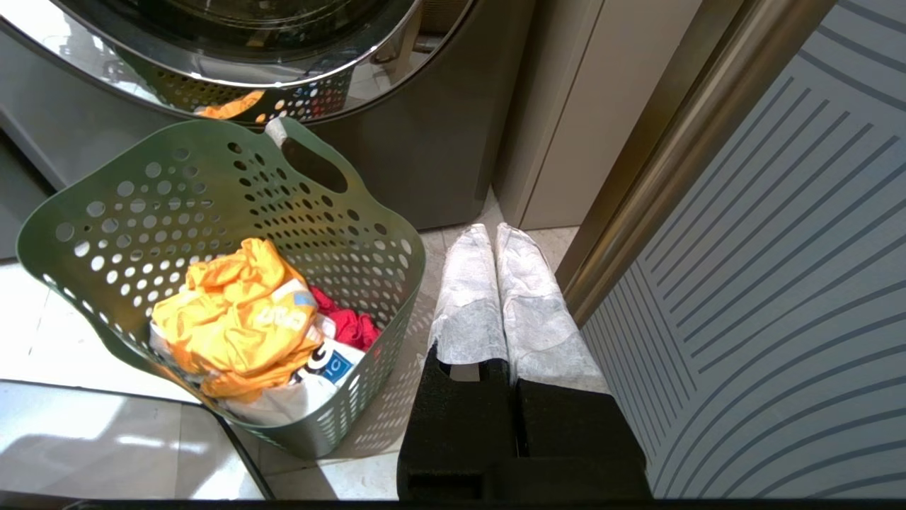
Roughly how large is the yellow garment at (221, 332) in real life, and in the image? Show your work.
Real size ≈ 19.9 cm
Endpoints: (174, 358), (307, 287)
Size in the image = √((307 − 174)² + (358 − 287)²) = 151 px
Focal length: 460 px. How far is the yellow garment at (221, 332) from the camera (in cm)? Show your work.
Distance = focal length × real size / size in the image = 460 × 19.9 / 151 = 60.6 cm
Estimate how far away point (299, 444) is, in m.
0.54
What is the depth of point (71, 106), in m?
0.55
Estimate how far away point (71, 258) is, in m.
0.53
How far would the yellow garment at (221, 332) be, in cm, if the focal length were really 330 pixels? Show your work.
Distance = focal length × real size / size in the image = 330 × 19.9 / 151 = 43.5 cm
